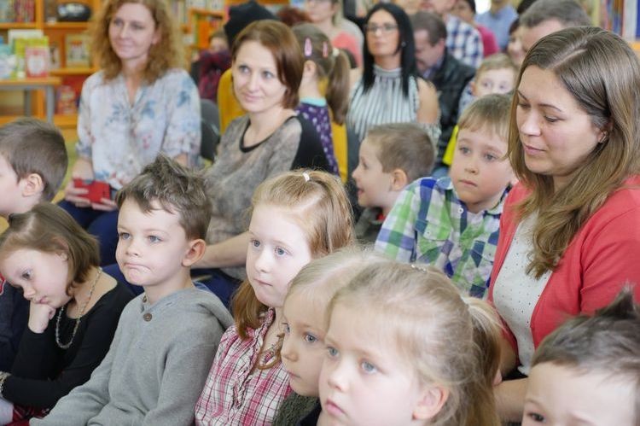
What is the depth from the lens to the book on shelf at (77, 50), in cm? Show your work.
Edge pixels: (77, 33), (77, 67)
True size across the line of sight ≈ 34.2 cm
Apparent size = 67 − 33 = 34 px
Focal length ≈ 880 px
Depth = focal length × true size ÷ apparent size = 880 × 34.2 ÷ 34 = 885.2 cm
